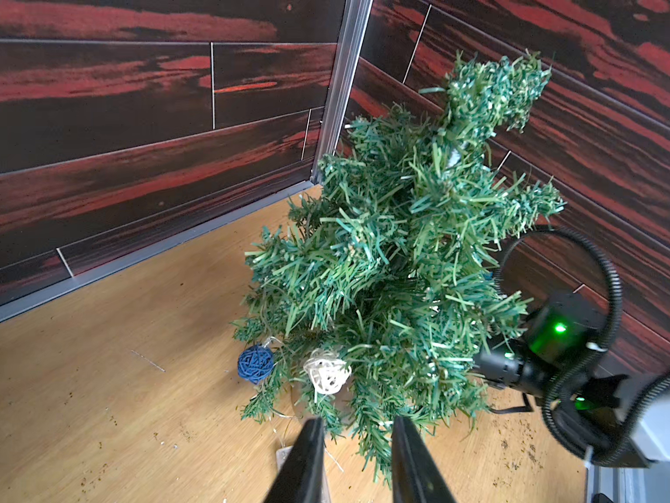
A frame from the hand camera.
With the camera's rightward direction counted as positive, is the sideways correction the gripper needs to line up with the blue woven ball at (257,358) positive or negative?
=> Negative
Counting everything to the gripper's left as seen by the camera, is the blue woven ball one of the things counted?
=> Yes
